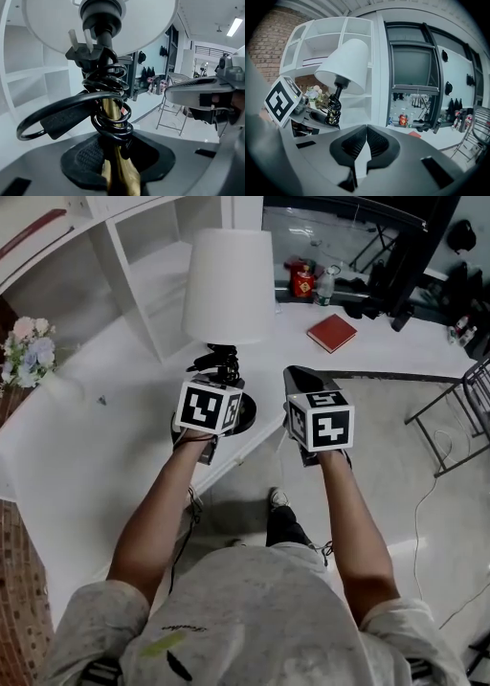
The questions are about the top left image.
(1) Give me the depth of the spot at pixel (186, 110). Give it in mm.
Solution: 1824 millimetres.
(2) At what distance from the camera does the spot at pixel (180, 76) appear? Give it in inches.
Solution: 57.2 inches.
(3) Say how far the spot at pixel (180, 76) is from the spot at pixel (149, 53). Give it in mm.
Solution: 804 millimetres.
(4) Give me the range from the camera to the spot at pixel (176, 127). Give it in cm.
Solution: 141.9 centimetres.
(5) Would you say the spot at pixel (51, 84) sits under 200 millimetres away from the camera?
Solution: No.
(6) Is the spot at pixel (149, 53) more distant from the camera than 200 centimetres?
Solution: No.
